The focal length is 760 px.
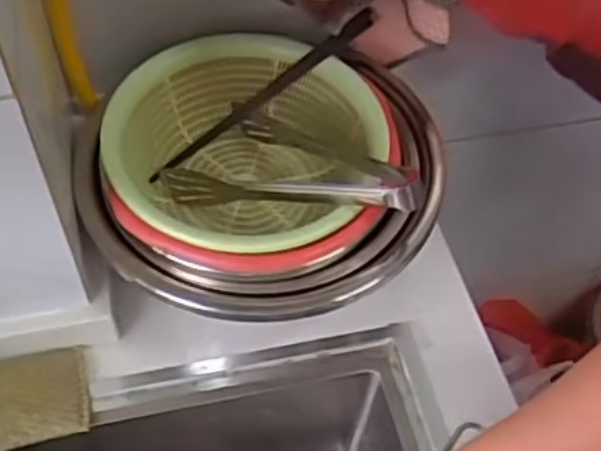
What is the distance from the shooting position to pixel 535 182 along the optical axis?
45.72 inches

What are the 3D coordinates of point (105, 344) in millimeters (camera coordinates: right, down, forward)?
(-173, 106, 659)

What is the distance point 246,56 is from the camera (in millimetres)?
727

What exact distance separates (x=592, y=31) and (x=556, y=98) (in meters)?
0.191

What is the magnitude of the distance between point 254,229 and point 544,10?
356mm

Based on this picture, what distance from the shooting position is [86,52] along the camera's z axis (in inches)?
31.39

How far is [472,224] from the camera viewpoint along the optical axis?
1212 mm

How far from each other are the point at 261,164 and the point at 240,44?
0.116 m

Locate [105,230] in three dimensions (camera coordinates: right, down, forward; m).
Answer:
(-0.157, 0.004, 0.601)

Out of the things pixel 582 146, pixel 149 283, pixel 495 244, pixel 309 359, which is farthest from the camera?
pixel 495 244

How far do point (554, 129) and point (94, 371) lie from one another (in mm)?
692

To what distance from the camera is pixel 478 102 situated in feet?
3.129

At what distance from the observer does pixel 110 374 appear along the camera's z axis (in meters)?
0.647

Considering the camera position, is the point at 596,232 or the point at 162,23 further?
the point at 596,232

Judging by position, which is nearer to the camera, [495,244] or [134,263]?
[134,263]

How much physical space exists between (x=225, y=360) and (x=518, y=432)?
27.0 cm

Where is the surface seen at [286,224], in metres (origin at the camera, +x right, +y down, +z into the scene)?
(-0.013, -0.001, 0.700)

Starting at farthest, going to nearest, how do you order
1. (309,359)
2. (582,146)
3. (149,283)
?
1. (582,146)
2. (309,359)
3. (149,283)

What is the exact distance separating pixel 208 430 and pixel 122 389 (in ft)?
0.762

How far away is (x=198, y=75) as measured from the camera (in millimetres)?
721

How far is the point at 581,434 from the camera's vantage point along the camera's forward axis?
1.528ft

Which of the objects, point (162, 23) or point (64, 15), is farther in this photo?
point (162, 23)

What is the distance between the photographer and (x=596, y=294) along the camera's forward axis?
1.492 metres
